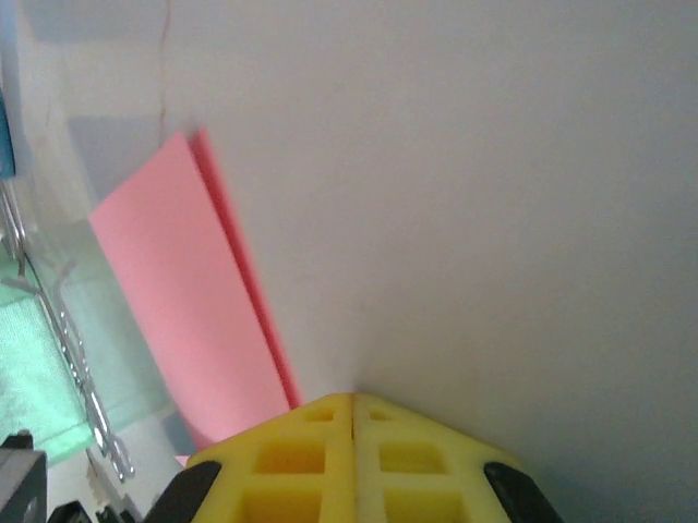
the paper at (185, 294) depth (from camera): 6 inches
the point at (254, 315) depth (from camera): 4 inches
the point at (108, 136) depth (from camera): 6 inches
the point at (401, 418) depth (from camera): 3 inches
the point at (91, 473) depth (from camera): 28 inches
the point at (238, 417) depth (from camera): 6 inches
